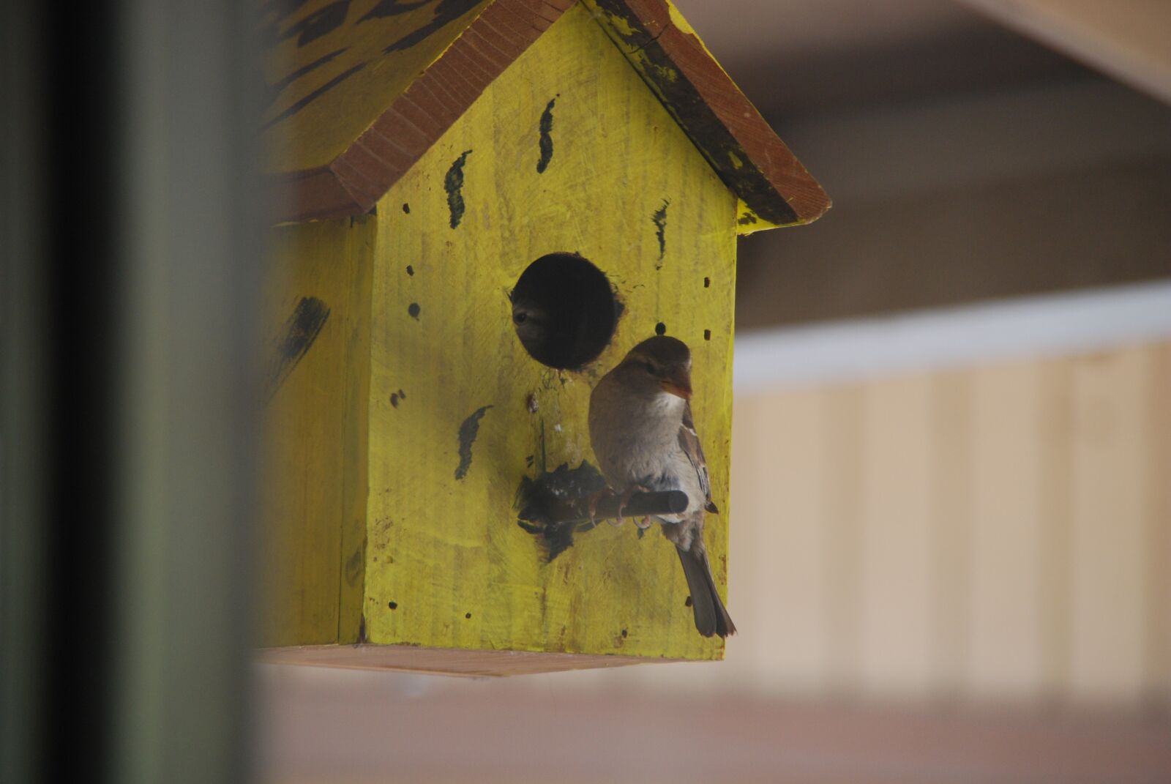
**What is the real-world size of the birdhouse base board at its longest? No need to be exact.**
around 187 millimeters

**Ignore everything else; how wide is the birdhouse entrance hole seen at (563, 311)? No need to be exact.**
around 48 millimeters

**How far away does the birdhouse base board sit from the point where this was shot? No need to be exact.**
around 1016 millimeters

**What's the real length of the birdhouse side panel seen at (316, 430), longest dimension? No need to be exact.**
around 173 millimeters

